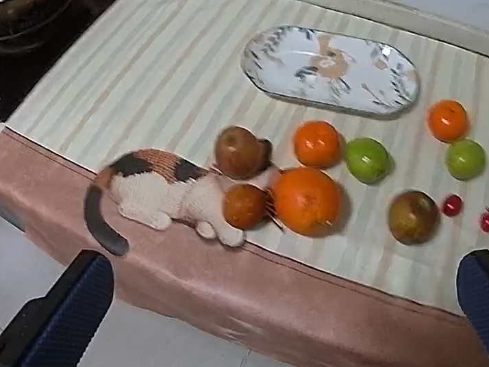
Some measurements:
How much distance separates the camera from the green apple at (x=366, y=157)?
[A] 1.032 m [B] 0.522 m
B
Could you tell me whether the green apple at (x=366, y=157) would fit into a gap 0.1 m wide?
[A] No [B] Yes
B
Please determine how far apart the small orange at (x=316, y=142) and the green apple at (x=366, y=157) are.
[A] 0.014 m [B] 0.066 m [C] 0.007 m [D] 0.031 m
B
